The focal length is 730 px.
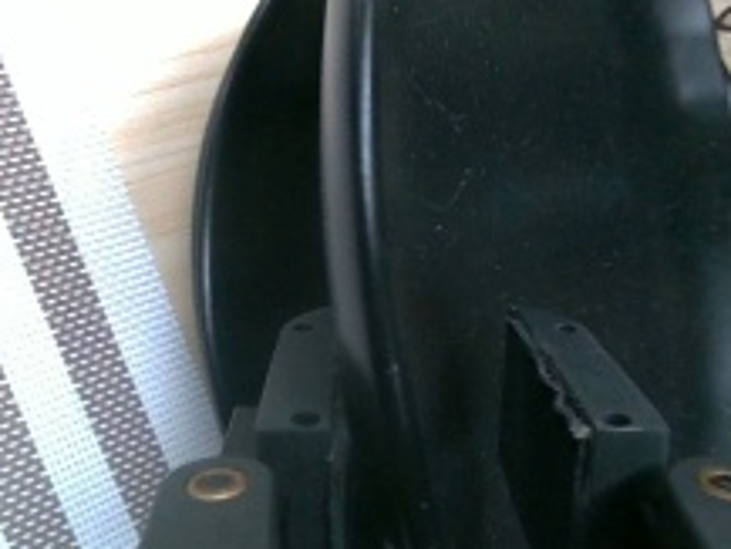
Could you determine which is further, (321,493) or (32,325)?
(32,325)

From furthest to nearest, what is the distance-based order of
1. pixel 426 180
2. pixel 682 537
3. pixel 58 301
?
pixel 58 301, pixel 426 180, pixel 682 537

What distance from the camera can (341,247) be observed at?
81 mm

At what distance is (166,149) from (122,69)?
0.020 metres

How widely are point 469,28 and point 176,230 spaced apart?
7.7cm

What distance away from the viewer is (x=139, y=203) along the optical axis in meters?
0.161

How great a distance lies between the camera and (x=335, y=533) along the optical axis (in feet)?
0.241

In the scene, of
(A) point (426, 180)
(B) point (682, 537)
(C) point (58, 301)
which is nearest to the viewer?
(B) point (682, 537)

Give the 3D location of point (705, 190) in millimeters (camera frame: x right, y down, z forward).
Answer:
(110, -27, 239)

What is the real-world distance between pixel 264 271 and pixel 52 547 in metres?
0.069

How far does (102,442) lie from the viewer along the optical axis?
14.9cm

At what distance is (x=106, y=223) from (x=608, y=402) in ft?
0.379

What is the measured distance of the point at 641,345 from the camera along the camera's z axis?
0.207 metres

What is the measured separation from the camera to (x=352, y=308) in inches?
3.15

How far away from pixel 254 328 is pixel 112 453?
0.139 feet

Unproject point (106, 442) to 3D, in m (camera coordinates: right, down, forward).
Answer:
(-0.054, 0.035, 0.149)

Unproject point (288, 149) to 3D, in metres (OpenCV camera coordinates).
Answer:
(-0.017, -0.026, 0.157)

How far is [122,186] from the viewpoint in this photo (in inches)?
6.30

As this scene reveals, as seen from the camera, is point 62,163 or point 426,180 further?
point 62,163

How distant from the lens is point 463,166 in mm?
146

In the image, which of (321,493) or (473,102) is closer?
(321,493)

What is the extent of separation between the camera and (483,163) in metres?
0.157

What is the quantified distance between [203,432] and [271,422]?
0.093 metres
